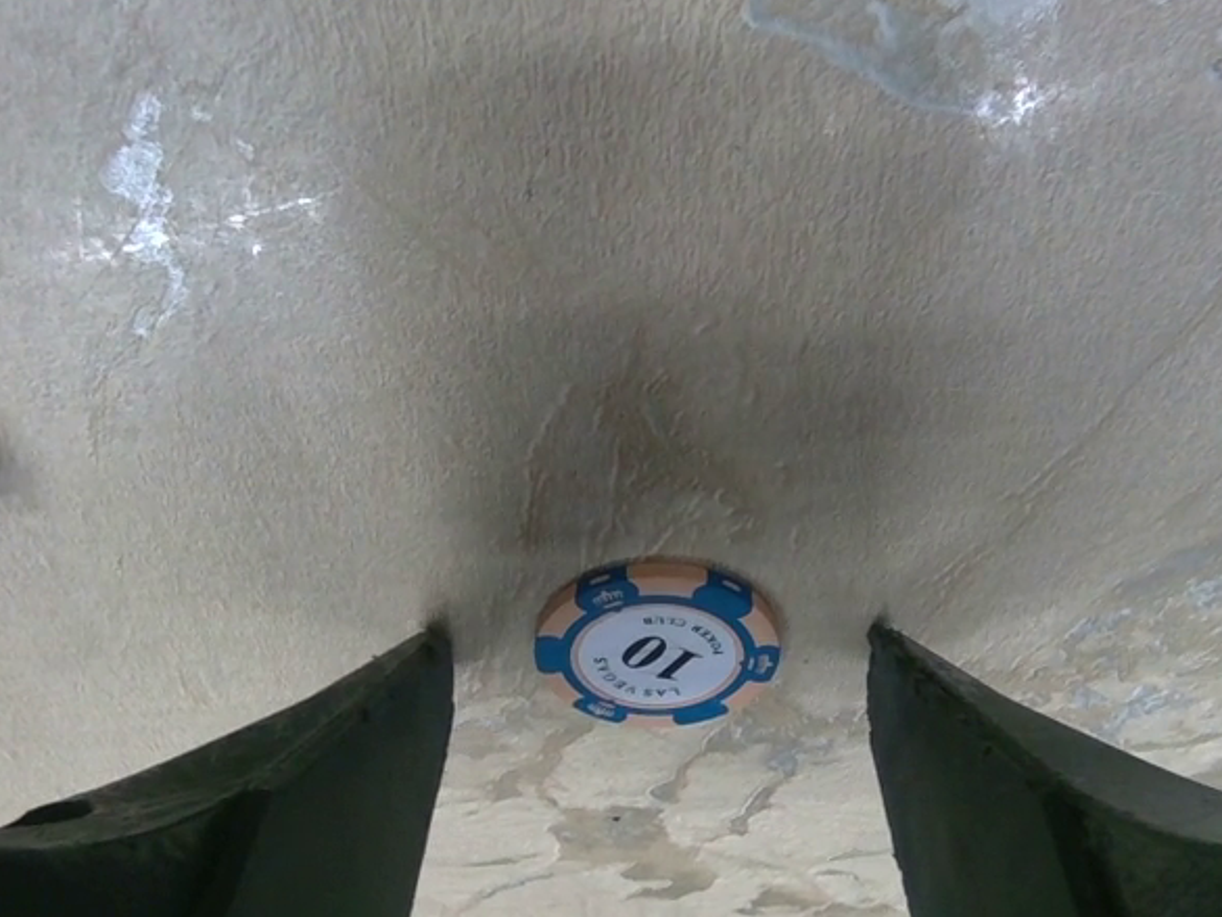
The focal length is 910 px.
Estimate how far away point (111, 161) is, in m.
0.094
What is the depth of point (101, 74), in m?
0.088
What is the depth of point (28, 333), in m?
0.108
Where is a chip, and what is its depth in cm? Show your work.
Position in the image: (659, 652)
Opposite edges: (535, 642), (780, 642)
Size in pixels = 780 - 535 = 245 px
Real size ≈ 3.9 cm
Distance from the camera = focal length · real size / size in pixels = 910 · 3.9 / 245 = 14.5 cm
